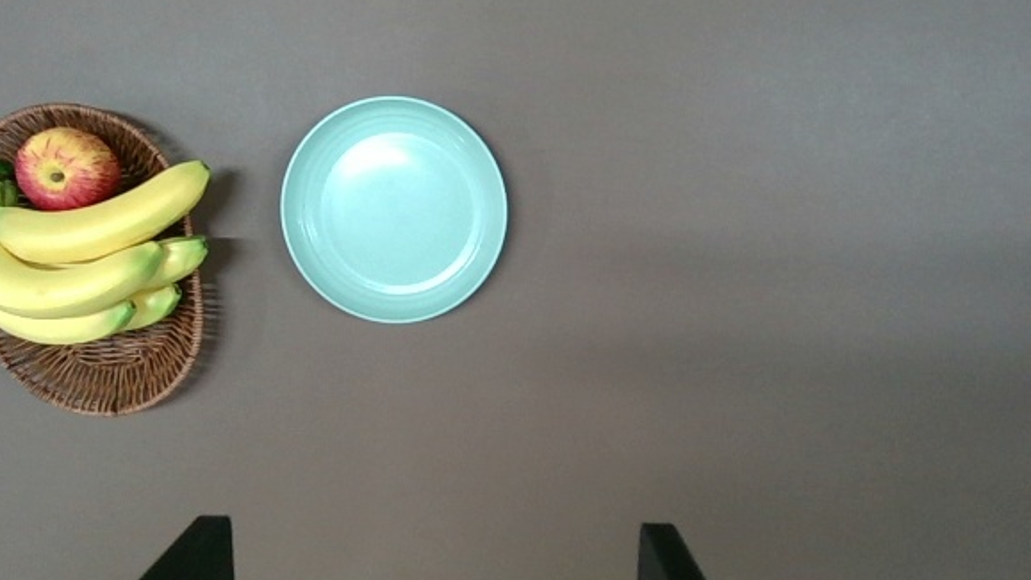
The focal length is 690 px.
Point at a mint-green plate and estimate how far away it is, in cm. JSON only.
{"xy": [395, 209], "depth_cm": 62.5}
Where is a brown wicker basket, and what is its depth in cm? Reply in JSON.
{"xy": [102, 382], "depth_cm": 64.6}
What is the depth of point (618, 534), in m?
0.695
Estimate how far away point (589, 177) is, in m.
0.625
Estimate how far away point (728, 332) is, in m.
0.654
